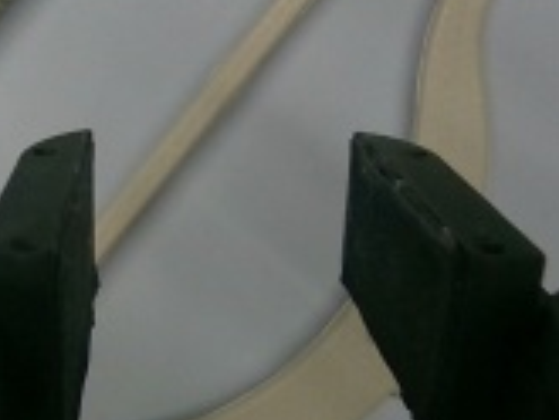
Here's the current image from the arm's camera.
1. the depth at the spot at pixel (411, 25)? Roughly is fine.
The spot at pixel (411, 25) lies at roughly 16 centimetres from the camera.
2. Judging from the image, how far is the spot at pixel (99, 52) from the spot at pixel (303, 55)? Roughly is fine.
The estimated distance from the spot at pixel (303, 55) to the spot at pixel (99, 52) is 4 centimetres.
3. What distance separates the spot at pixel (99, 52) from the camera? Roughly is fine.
The range from the camera to the spot at pixel (99, 52) is 16 centimetres.
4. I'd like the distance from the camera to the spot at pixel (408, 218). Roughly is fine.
In this image, the depth of the spot at pixel (408, 218) is roughly 9 centimetres.
